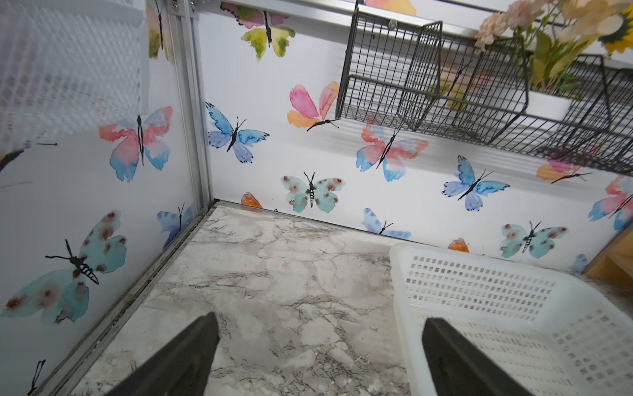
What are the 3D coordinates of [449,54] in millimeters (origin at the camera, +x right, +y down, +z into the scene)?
(222, -235, 377)

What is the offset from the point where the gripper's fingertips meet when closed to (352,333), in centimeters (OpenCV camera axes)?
(5.1, 13.7, 24.3)

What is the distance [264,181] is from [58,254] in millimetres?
338

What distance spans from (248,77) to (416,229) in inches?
19.78

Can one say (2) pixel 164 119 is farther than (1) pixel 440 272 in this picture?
Yes

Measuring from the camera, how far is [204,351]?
3.48 inches

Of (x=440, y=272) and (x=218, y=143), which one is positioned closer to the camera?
(x=440, y=272)

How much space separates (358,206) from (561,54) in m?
0.399

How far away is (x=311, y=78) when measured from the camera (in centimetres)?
41.7

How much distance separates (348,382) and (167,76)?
0.526 meters

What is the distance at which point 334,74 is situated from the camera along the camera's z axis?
1.348ft

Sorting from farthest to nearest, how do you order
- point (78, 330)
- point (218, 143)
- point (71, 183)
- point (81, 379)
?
point (218, 143)
point (78, 330)
point (71, 183)
point (81, 379)

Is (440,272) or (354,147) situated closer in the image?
(440,272)

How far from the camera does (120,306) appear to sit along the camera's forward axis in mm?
334

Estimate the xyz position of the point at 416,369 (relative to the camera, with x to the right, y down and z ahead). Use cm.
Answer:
(9.3, 15.0, 21.2)

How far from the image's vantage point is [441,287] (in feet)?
1.245

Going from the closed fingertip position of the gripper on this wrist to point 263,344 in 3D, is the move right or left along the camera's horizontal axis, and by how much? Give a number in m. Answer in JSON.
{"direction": "left", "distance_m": 0.077}

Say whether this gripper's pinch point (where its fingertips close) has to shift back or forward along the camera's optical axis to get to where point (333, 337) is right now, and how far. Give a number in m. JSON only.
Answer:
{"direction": "forward", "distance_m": 0.233}

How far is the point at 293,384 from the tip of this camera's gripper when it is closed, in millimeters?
244

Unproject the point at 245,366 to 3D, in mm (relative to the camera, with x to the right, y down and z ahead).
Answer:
(-94, 195, 281)

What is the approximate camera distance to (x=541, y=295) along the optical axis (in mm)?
376

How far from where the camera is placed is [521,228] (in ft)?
1.766

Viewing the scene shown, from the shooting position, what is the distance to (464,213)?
20.98 inches

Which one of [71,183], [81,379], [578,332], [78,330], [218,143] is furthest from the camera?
[218,143]

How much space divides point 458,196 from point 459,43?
0.964ft

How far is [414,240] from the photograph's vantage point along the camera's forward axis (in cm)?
58.0

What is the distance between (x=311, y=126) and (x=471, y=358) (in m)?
0.441
